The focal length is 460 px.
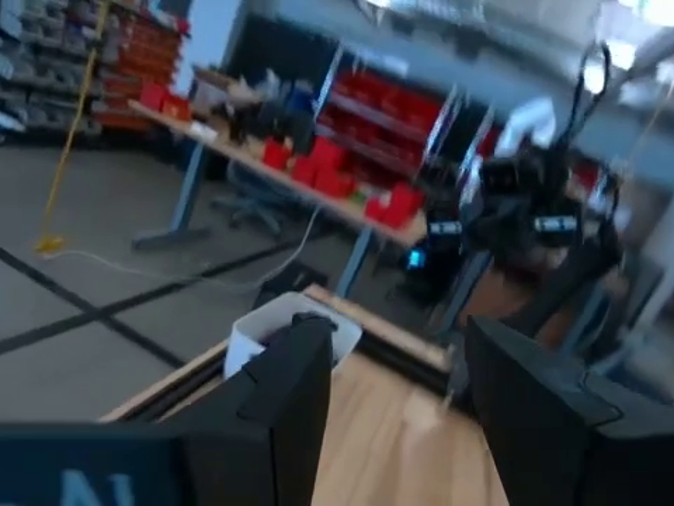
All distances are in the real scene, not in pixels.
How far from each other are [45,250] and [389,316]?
213.5 cm

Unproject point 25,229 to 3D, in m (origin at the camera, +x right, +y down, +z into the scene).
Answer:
(-1.660, -0.123, 2.507)

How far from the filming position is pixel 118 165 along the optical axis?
13.445ft

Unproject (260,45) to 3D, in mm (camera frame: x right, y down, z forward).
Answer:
(-774, -2106, 4675)

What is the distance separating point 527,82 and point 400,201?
8.458 ft

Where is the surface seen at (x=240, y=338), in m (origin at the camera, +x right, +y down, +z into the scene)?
(-0.120, 0.107, 0.576)

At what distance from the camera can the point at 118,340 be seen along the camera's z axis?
196.5 cm

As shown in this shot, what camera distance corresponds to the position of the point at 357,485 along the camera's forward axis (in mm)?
530

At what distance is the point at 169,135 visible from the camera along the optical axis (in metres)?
4.886

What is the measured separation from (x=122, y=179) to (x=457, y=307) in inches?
115.64

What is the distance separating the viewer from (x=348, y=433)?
24.01 inches

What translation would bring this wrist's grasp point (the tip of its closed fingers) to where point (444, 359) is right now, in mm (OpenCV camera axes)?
(204, 197, 807)

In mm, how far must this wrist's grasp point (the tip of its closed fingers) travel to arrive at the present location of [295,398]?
45

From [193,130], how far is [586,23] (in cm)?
312.7

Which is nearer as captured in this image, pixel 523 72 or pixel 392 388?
pixel 392 388

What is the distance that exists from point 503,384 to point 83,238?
2.967 m

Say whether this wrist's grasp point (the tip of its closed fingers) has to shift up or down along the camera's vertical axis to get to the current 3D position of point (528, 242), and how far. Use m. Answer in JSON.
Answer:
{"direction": "up", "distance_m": 0.032}

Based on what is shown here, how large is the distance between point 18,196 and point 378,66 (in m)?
3.050

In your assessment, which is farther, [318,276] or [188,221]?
[188,221]

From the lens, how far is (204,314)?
242.6 centimetres

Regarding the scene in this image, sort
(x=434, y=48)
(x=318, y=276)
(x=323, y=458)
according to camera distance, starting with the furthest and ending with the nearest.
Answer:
(x=434, y=48), (x=318, y=276), (x=323, y=458)

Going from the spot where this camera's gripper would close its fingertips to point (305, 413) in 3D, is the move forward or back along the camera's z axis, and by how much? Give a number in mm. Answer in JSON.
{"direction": "back", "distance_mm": 31}

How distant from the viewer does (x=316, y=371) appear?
8.5cm

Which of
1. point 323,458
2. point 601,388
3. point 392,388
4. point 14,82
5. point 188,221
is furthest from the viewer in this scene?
point 14,82

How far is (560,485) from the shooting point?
0.064 m

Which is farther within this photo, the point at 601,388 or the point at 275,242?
the point at 275,242

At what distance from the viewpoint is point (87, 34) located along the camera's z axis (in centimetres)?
374.0
